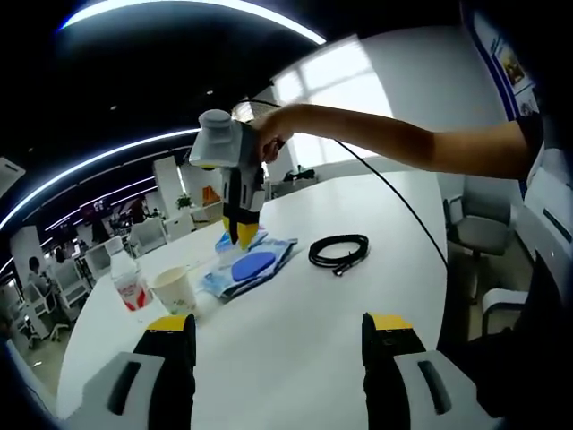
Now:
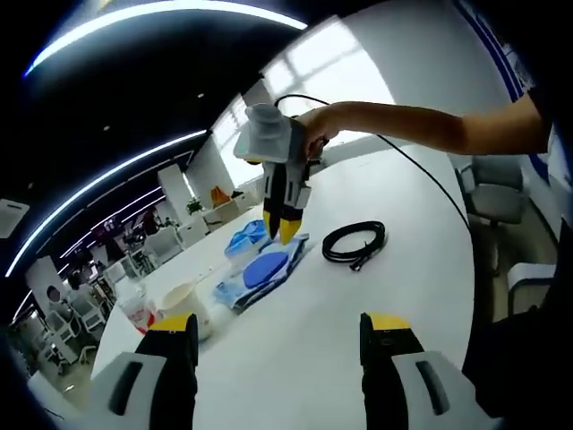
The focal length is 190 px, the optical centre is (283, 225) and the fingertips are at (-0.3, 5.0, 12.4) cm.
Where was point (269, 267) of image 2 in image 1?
[256, 264]
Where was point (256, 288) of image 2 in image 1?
[244, 281]
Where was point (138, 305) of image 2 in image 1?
[131, 280]
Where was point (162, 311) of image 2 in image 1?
[152, 289]
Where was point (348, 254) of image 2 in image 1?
[332, 260]
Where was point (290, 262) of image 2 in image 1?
[278, 262]
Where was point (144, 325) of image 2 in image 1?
[134, 301]
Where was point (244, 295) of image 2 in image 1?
[232, 286]
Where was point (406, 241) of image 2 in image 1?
[387, 255]
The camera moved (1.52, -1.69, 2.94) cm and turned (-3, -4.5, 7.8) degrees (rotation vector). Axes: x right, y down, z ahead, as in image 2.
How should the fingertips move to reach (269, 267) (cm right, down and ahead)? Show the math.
Same point in image 1: (256, 264)
Lens distortion: small
With the camera's turn undone = (256, 264) rotated by (3, 4.5, -7.8) degrees = (276, 256)
Disparity in y = 256 - 267 = -11 px
Pixels from centre = 256 - 225 = 31 px
Depth = (focal length * move down - pixels from centre * move ahead) / disparity = (190 * (-1.69) - 31 * 2.94) / (-11) = (-321.1 - 91.14) / (-11) = -412.24 / (-11) = 37.5 cm
Right of the camera: about -3.0 cm
Down from the camera: about 8.3 cm
Offset = (right, down, depth) - fingertips = (-3.0, 8.3, 37.5) - (-0.3, 5.0, 12.4) = (-2.7, 3.3, 25.1) cm
Is that point where the fingertips would close? no
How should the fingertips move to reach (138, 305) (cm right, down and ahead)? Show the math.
Same point in image 1: (131, 280)
Lens distortion: too large to triangulate
Depth by eye: about 19.8 cm
Right of the camera: about -21.4 cm
Down from the camera: about 11.8 cm
Offset = (right, down, depth) - fingertips = (-21.4, 11.8, 19.8) - (-0.3, 5.0, 12.4) = (-21.1, 6.8, 7.4) cm
Is that point where the fingertips would close? no
